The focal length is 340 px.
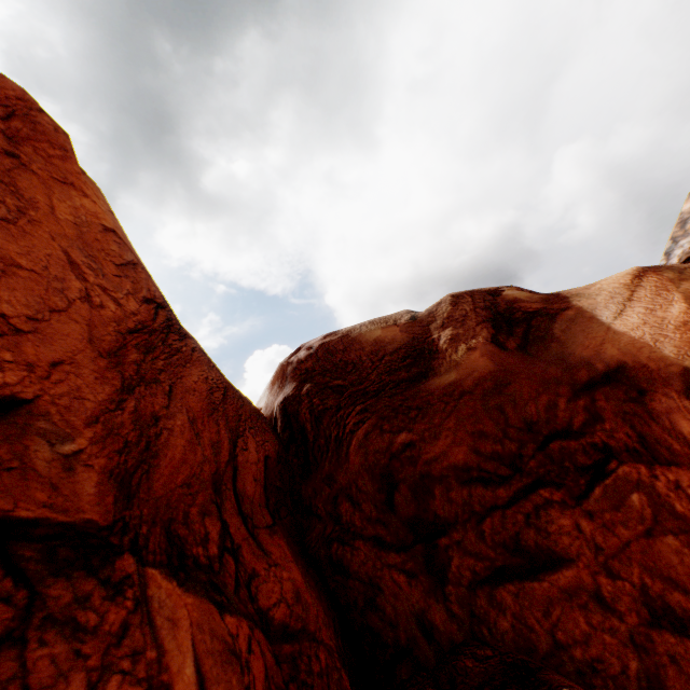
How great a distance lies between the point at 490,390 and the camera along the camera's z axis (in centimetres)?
946

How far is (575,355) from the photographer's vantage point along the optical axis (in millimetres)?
9406

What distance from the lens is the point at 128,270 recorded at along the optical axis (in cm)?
851

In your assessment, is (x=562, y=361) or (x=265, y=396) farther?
(x=265, y=396)

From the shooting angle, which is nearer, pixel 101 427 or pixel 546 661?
pixel 101 427

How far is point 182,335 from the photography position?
31.8ft

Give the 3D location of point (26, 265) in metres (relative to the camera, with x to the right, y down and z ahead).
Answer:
(-5.65, -1.40, 6.11)

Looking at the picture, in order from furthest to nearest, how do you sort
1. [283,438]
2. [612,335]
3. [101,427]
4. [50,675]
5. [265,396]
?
[265,396]
[283,438]
[612,335]
[101,427]
[50,675]

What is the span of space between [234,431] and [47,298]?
16.3ft

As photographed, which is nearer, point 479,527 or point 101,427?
point 101,427

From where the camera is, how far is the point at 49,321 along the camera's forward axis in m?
6.13

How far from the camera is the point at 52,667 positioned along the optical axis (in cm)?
294

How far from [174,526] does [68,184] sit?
8016mm

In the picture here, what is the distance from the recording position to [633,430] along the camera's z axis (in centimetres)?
741

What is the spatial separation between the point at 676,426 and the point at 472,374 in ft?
14.2

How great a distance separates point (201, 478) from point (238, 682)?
135 inches

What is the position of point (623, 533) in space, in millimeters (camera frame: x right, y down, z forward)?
(5383, 3634, 6664)

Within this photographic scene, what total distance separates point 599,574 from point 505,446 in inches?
110

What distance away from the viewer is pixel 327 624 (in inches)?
310

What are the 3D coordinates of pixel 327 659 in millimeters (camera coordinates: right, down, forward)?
(-356, 6284, 6898)

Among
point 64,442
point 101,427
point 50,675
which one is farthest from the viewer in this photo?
point 101,427

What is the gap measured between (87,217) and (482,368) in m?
10.8

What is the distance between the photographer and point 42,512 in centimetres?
398
